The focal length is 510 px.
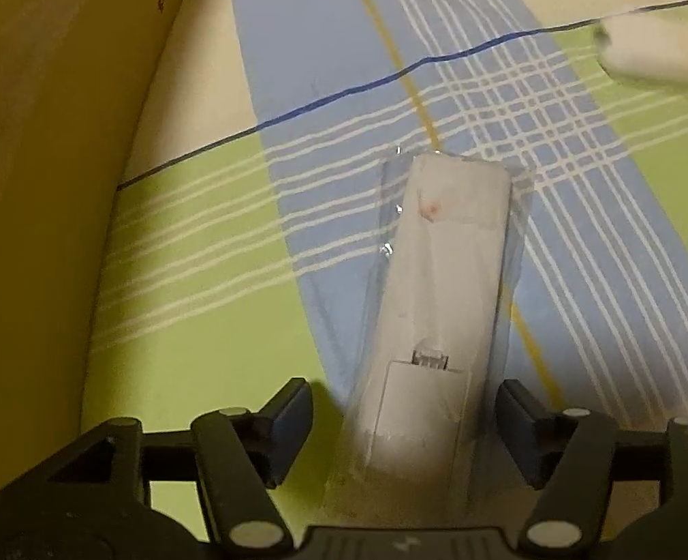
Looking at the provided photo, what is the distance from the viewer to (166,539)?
0.058m

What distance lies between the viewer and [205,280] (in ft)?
0.645

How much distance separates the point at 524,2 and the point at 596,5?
3.9 centimetres

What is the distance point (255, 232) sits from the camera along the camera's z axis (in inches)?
7.83

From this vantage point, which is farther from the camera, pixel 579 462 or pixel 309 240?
pixel 309 240

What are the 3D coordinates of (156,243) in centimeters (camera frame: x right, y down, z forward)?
(-8.0, -1.5, 20.6)

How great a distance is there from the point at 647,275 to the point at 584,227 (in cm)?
3.1

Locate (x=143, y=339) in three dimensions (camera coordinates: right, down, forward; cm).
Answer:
(-8.1, 2.4, 19.3)

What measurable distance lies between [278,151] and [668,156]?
166mm

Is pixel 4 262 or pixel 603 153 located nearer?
pixel 4 262

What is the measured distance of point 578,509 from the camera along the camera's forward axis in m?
0.062

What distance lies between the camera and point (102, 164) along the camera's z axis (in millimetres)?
204

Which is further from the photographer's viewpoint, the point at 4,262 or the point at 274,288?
the point at 274,288

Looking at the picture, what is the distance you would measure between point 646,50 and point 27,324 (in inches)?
10.90

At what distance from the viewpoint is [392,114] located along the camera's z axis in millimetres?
205

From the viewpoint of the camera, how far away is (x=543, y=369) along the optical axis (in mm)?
162

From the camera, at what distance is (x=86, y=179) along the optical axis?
0.193 metres

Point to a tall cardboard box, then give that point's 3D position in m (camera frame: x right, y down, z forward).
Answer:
(8, 172), at (-0.118, -0.035, 0.145)

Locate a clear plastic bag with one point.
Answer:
[437, 309]
